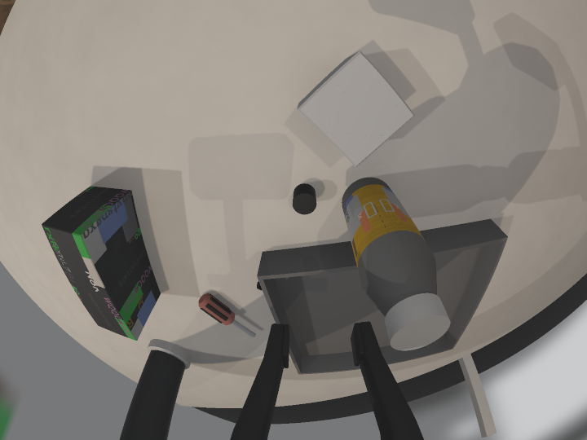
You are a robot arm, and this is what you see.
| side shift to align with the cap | 0.3in to the left. |
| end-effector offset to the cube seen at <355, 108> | 0.7in to the right, 3.7in up and 2.6in forward. |
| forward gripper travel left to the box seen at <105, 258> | 2.3in. |
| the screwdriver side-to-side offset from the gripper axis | 4.1in to the left. |
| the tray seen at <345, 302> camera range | 10.6in. |
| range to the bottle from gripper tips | 1.9in. |
